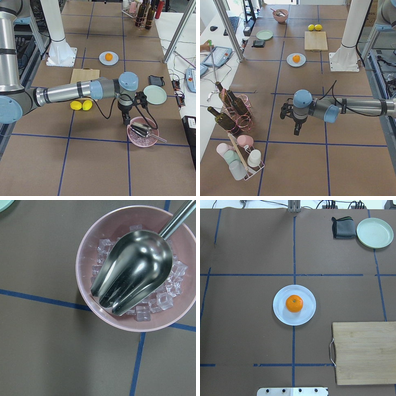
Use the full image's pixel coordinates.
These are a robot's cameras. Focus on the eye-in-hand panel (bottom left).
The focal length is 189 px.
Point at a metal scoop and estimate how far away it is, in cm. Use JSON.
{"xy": [134, 273], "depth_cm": 30.9}
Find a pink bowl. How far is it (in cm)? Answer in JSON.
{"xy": [93, 236], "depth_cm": 32.1}
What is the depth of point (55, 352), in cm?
38.5
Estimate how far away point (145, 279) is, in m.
0.308
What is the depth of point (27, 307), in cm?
39.0
